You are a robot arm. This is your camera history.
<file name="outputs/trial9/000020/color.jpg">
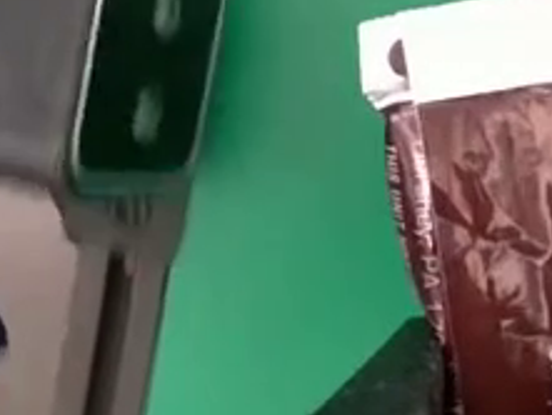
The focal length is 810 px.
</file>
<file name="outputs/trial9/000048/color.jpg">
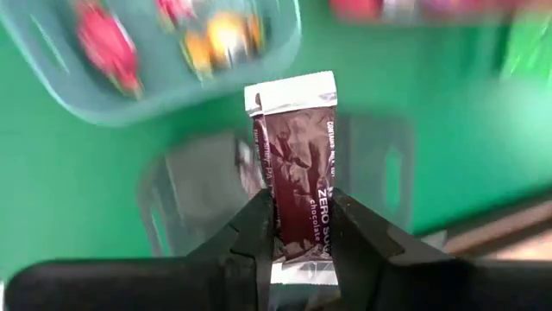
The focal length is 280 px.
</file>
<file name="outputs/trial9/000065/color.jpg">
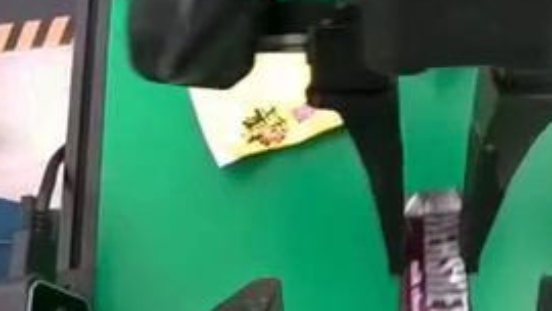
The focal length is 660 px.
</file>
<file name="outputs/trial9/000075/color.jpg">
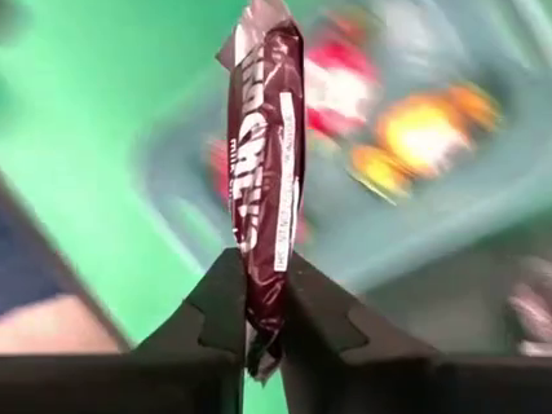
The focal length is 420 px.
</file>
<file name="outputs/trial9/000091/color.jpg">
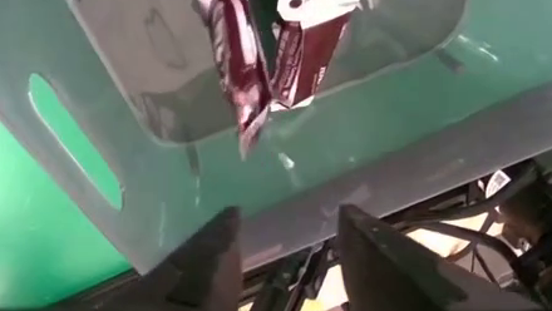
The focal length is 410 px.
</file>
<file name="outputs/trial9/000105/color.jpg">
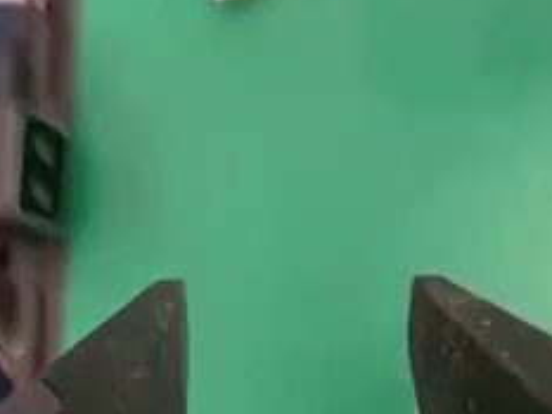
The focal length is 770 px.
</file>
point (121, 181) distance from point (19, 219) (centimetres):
5.8
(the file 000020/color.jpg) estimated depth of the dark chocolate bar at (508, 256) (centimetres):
8.6
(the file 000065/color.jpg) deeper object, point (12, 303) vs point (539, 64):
point (12, 303)
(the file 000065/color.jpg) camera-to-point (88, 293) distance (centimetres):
30.9
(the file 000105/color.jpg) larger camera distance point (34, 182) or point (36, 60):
point (36, 60)
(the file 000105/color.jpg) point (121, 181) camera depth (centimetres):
31.9
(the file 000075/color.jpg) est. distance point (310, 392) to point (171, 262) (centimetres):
20.6
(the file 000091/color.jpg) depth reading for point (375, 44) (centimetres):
21.1
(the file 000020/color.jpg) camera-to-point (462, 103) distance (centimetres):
8.7
